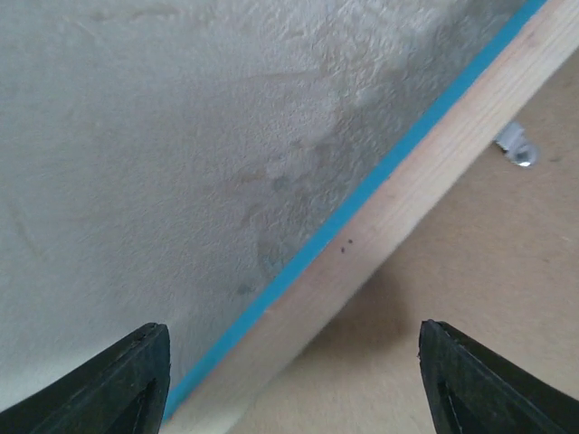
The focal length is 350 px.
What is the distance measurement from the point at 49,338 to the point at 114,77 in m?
0.081

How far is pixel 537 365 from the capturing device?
4.31 inches

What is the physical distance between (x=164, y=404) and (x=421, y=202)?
8.8 cm

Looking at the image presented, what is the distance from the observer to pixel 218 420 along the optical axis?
0.094 m

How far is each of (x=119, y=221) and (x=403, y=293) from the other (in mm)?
87

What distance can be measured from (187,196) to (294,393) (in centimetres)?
6.7

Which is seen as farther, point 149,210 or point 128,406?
point 149,210

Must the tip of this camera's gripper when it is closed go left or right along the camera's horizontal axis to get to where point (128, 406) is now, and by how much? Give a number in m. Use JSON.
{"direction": "left", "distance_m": 0.039}

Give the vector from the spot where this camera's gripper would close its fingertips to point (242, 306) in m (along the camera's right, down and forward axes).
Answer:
(-0.017, -0.006, 0.015)

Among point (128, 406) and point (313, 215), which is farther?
point (313, 215)

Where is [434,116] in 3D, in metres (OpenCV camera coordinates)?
(0.040, -0.028, 0.097)

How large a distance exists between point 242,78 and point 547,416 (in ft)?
0.337

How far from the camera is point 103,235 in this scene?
105mm

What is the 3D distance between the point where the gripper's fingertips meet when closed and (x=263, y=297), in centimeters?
1.6

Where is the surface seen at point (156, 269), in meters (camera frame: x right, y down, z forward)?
(-0.041, 0.016, 0.107)

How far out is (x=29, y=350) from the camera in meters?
0.107

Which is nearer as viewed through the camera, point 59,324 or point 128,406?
point 128,406

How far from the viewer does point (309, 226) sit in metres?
0.110

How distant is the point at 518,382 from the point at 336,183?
0.067m

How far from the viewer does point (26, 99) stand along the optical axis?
101 millimetres

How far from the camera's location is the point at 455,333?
0.082 meters

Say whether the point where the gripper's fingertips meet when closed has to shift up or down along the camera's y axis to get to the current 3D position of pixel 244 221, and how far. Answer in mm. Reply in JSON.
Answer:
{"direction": "up", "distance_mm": 33}

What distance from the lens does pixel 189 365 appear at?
0.111 meters

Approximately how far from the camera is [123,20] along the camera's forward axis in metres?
0.101

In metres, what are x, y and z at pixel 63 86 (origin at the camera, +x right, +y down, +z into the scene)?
(-0.066, -0.038, 0.101)
